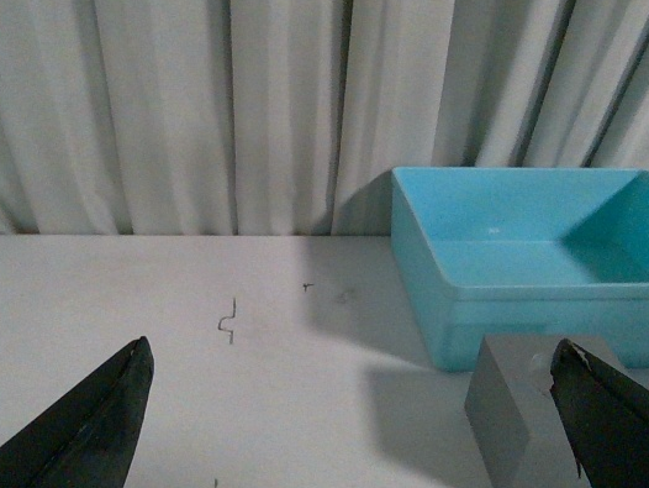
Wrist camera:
What is the distance between the camera and the point at column 386, row 237? Answer in a sentence. Answer: Measured from the camera, the point at column 386, row 237 is 641 mm away.
For my depth test, please say which of the point at column 216, row 458 and the point at column 131, row 26 is the farther object. Answer in a sentence. Answer: Between the point at column 216, row 458 and the point at column 131, row 26, the one lying at greater depth is the point at column 131, row 26.
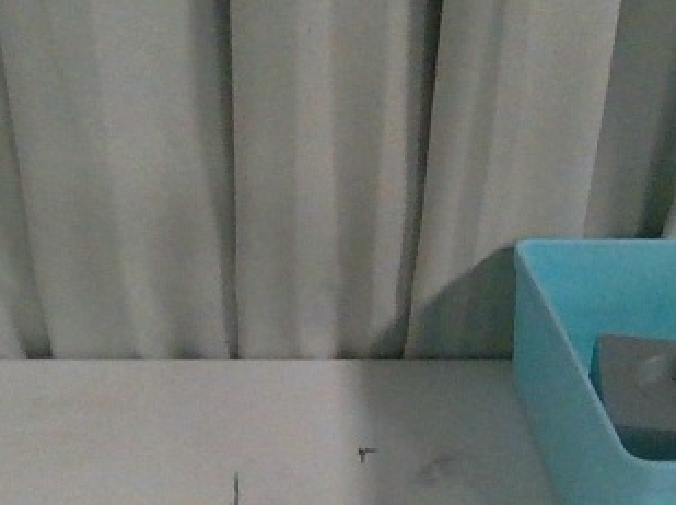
What is the distance between the camera and the point at column 390, row 29? Answer in a sentence. Answer: Measured from the camera, the point at column 390, row 29 is 514 mm away.
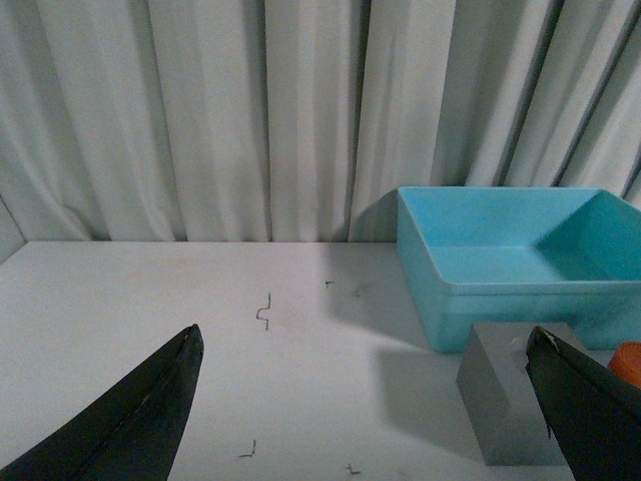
What is the distance between the camera and the point at column 138, row 90? Answer in a sentence. Answer: Measured from the camera, the point at column 138, row 90 is 497 mm away.
